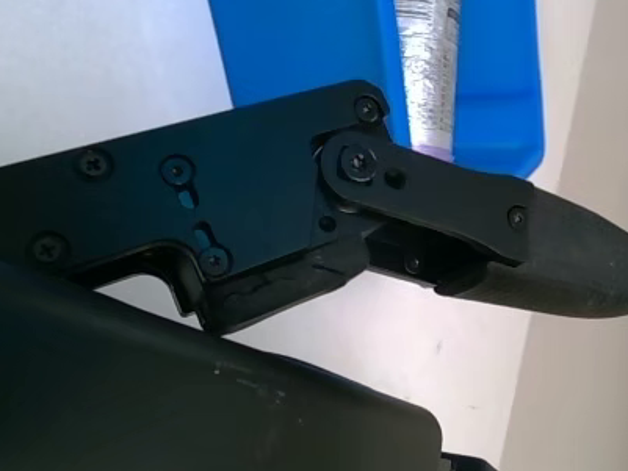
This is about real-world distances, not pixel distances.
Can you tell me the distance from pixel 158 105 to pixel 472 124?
0.195 metres

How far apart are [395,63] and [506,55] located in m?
0.160

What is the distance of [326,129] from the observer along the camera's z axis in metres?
0.084

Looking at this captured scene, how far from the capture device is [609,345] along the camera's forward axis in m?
0.736

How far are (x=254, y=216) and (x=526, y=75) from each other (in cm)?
28.7

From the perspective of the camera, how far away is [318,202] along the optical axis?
0.081 metres

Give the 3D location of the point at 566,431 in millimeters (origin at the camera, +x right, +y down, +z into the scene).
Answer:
(315, 245, 728)

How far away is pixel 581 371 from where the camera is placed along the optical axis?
74.1 centimetres

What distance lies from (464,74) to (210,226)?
29.4 cm

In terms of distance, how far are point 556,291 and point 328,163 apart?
0.041 metres

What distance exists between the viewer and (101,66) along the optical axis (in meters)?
0.194

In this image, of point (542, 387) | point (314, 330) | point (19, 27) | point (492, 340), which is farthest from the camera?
point (542, 387)

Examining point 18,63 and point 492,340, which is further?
point 492,340

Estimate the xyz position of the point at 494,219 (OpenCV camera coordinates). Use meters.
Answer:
(0.026, -0.002, 0.086)

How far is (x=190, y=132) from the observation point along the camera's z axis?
7.8 cm

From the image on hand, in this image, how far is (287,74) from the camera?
214 millimetres

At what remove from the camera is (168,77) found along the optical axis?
0.701 ft

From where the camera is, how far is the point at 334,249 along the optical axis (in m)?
0.083

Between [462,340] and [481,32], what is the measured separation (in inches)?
9.70

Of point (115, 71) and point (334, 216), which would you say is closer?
point (334, 216)

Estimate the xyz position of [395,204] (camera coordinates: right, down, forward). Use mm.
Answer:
(11, -4, 82)

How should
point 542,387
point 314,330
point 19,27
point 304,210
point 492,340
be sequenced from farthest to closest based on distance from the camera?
point 542,387 > point 492,340 > point 314,330 > point 19,27 > point 304,210
